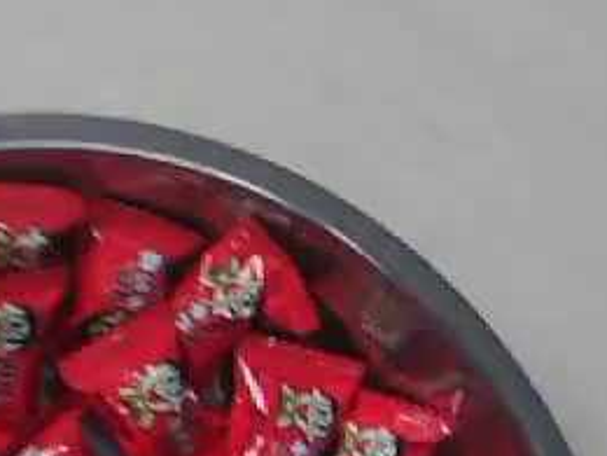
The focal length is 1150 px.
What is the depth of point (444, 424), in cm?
25.6
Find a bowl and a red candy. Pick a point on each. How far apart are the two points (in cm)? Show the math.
Bowl: pixel (398, 314), depth ≈ 25.0 cm
Red candy: pixel (8, 225), depth ≈ 23.7 cm
Difference across the image ≈ 8.5 cm
Depth difference = 25.0 − 23.7 = 1.3 cm
Distance = √(difference across the image² + depth difference²) = √(8.5² + 1.3²) = 8.6 cm
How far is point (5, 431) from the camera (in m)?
0.25
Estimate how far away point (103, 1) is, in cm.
28.7
